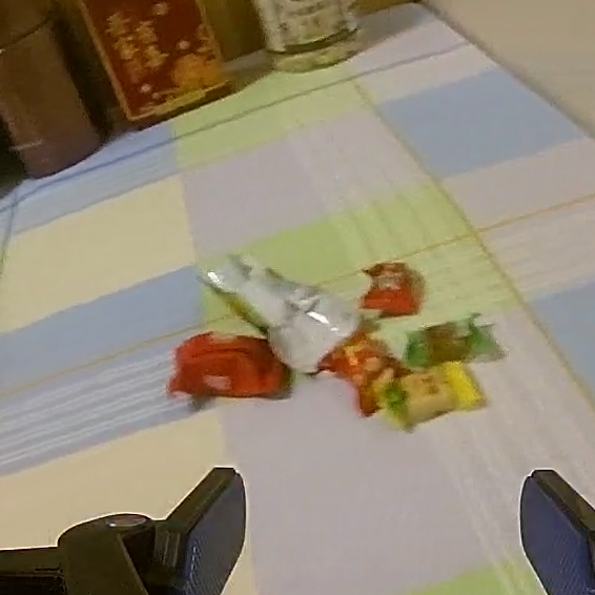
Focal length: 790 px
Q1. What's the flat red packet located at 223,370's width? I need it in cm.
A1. 3.5 cm

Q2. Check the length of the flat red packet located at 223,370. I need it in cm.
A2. 6.4 cm

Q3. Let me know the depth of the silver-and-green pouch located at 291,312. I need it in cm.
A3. 43.6 cm

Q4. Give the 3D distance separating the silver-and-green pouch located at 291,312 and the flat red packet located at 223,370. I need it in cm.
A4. 5.0 cm

